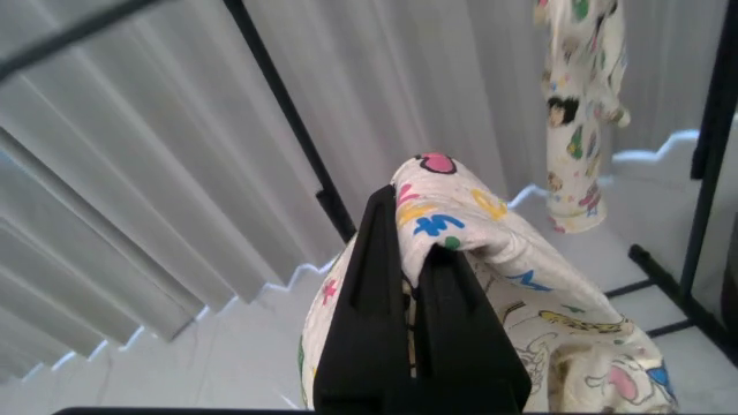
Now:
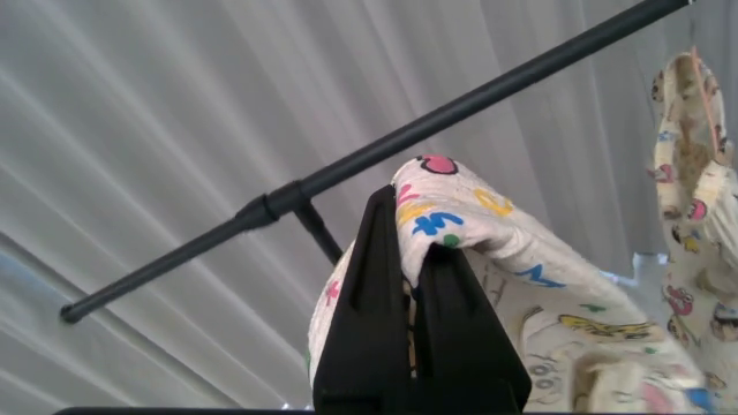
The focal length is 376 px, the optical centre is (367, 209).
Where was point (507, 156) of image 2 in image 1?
[456, 55]
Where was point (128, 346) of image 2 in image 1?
[81, 216]
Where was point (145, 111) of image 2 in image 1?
out of view
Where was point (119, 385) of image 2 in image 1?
[71, 257]
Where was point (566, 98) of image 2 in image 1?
out of view
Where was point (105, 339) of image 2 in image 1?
[57, 206]
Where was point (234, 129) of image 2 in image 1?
out of view
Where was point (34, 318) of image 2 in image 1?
out of view
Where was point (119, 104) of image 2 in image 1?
out of view
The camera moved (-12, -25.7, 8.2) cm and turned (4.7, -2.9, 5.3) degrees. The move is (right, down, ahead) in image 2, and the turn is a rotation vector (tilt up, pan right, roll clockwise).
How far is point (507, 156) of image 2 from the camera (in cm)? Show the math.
Match in image 1: (456, 55)
Lens distortion: small
Corrected for the turn = (456, 55) rotated by (-4.7, 2.9, -5.3) degrees = (460, 80)
Parallax in y = 80 - 156 = -76 px
Pixels from centre = 80 - 209 = -129 px
Depth = (focal length * move down - pixels from centre * move ahead) / parallax = (376 * (-25.7) - (-129) * 8.2) / (-76) = (-9663.2 - (-1057.8)) / (-76) = -8605.4 / (-76) = 113.2 cm
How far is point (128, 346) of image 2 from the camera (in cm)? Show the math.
Match in image 1: (81, 216)
Lens distortion: small
Corrected for the turn = (81, 216) rotated by (-4.7, 2.9, -5.3) degrees = (111, 271)
Parallax in y = 271 - 346 = -75 px
Pixels from centre = 271 - 209 = 62 px
Depth = (focal length * move down - pixels from centre * move ahead) / parallax = (376 * (-25.7) - 62 * 8.2) / (-75) = (-9663.2 - 508.4) / (-75) = -10171.6 / (-75) = 135.6 cm
